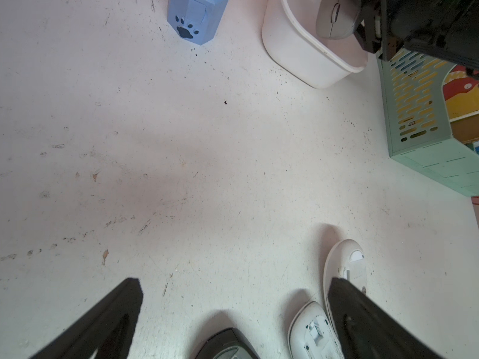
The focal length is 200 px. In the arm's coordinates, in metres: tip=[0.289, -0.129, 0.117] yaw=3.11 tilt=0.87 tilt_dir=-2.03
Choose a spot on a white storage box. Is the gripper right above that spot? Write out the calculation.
White storage box: pixel (319, 60)
Where the gripper would land: (183, 267)
Offset right in the picture ≈ 0.156 m
Offset up in the picture ≈ 0.244 m
Picture right, in the arm's axes = (cos(yaw), sin(yaw)) = (cos(3.11), sin(3.11)) = (-1.000, 0.032)
Picture up, in the arm's axes = (-sin(yaw), cos(yaw)) = (-0.032, -1.000)
Move = offset right * picture right + offset up * picture up = 0.156 * (-1.000, 0.032) + 0.244 * (-0.032, -1.000) = (-0.164, -0.239) m
Target = tip + move = (0.289, -0.129) + (-0.164, -0.239) = (0.125, -0.368) m
Distance to move = sqrt((-0.164)^2 + (-0.239)^2) = 0.290 m
Lined up (within 0.02 m)? 0.290 >= 0.02, so no
